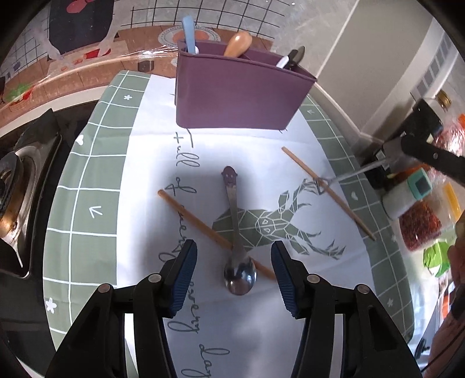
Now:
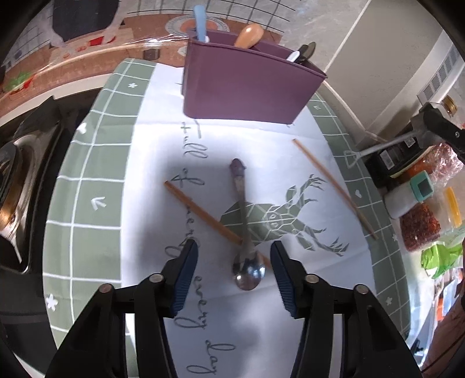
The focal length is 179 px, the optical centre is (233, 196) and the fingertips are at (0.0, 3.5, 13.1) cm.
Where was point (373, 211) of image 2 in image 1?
[370, 213]
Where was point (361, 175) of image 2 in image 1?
[357, 177]
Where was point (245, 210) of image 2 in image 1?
[237, 216]
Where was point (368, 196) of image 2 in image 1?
[364, 198]
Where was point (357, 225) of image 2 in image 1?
[353, 227]
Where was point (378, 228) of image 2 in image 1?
[376, 229]
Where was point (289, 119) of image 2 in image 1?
[282, 125]
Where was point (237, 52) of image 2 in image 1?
[226, 61]
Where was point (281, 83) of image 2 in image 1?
[271, 90]
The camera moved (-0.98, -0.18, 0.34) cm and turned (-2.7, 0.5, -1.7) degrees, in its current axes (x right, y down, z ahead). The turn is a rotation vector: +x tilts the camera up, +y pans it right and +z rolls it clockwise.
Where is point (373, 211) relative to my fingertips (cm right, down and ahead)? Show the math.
Same point in image 1: (370, 213)
Lens distortion: too large to triangulate
Estimated depth ≈ 22.9 cm
Right of the camera ≈ 23.1 cm
Down from the camera ≈ 2.5 cm
Offset = (right, down, depth) - fingertips = (23.1, 2.5, 22.9) - (0.0, 3.5, 13.1) = (23.1, -1.0, 9.8) cm
If I closed now, would that point be between the fingertips? no
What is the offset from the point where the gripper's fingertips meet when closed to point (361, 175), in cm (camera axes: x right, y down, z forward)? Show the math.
Same point in image 1: (357, 177)
Lens distortion: too large to triangulate
Estimated depth ≈ 25.2 cm
Right of the camera ≈ 22.4 cm
Down from the camera ≈ -3.8 cm
Offset = (right, down, depth) - fingertips = (22.4, -3.8, 25.2) - (0.0, 3.5, 13.1) = (22.4, -7.3, 12.1) cm
If I closed now, would that point be between the fingertips? no
